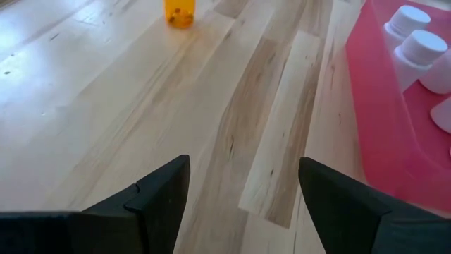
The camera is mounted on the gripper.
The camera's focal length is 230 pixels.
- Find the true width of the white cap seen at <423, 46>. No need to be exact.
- Approximately 3 centimeters
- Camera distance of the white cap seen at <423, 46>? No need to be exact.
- Approximately 23 centimeters
